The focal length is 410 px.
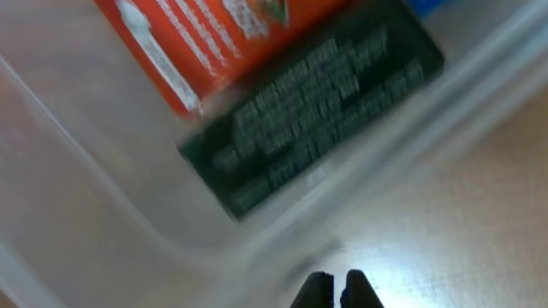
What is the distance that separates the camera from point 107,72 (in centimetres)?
17.8

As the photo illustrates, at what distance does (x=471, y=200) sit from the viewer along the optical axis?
0.499ft

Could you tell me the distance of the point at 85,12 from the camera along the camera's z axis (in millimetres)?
176

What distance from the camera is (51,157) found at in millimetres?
188

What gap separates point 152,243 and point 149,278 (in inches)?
0.62

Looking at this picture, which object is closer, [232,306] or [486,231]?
[486,231]

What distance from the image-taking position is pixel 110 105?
0.179 metres

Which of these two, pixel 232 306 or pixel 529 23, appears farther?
pixel 232 306

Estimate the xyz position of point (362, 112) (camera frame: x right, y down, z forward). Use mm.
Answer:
(21, -10, 95)

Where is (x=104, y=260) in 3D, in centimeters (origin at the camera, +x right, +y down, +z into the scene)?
(-7.2, 4.6, 19.0)

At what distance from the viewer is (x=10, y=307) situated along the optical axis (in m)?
0.203

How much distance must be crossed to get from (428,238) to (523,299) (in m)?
0.045

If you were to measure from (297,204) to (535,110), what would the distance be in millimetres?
98

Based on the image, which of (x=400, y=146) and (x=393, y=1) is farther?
(x=400, y=146)

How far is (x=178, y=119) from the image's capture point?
174mm

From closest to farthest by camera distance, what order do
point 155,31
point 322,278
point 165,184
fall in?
point 322,278 → point 155,31 → point 165,184

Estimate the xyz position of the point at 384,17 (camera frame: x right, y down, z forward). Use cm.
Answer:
(2.5, -3.1, 9.0)

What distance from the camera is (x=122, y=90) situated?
0.177 metres

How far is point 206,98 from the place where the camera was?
0.136 meters

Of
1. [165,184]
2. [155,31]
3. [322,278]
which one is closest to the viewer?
[322,278]

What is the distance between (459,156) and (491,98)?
0.082 ft

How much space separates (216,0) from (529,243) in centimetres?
14.5

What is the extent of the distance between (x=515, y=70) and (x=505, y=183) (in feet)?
0.141
